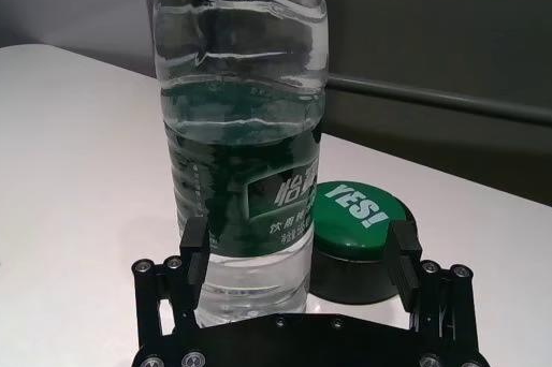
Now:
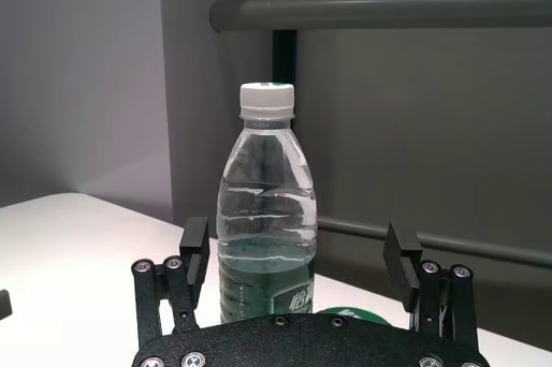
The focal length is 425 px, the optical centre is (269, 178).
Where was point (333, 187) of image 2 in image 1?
[339, 44]
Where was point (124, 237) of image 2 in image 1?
[95, 95]
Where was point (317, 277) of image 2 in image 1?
[323, 140]
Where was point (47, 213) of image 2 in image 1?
[4, 67]
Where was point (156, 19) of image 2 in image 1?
out of view
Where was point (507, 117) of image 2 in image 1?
out of view
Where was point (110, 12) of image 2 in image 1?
out of view
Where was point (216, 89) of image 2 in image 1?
out of view
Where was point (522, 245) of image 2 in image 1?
[546, 112]
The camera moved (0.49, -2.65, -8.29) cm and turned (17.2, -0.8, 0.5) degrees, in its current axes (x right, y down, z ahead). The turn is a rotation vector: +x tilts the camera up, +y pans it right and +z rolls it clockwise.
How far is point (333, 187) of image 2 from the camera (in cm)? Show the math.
Same point in image 1: (339, 44)
Lens distortion: small
With the camera's turn undone = (339, 44) rotated by (-17.2, 0.8, -0.5) degrees = (341, 175)
Disparity in y = 175 - 187 = -12 px
Pixels from centre = 175 - 178 = -3 px
Depth = (focal length × move down - pixels from centre × move ahead) / disparity = (425 × (-2.65) - (-3) × (-8.29)) / (-12) = (-1126.25 - 24.87) / (-12) = -1151.12 / (-12) = 95.9 cm
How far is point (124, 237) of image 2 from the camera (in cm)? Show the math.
Same point in image 1: (95, 95)
Lens distortion: small
With the camera's turn undone = (95, 95) rotated by (-17.2, 0.8, -0.5) degrees = (104, 225)
Disparity in x = 104 - 124 = -20 px
Pixels from centre = 104 - 269 = -165 px
Depth = (focal length × move right - pixels from centre × move ahead) / disparity = (425 × 0.49 - (-165) × (-8.29)) / (-20) = (208.25 - 1367.85) / (-20) = -1159.6 / (-20) = 58.0 cm
